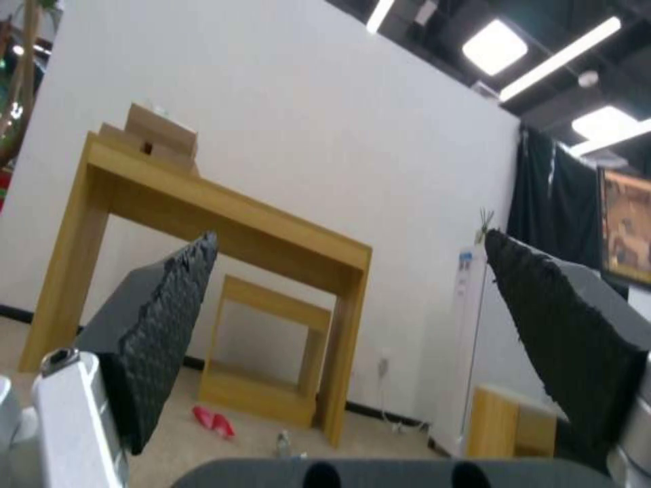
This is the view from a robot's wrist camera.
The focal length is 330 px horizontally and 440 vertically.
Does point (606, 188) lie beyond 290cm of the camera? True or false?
false
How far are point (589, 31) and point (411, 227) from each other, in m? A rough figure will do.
roughly 3.42m
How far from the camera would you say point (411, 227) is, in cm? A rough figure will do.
roughly 250cm
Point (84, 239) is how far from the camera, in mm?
roughly 1499mm
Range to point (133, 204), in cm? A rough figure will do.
roughly 170cm
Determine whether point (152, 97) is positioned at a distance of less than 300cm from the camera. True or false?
true
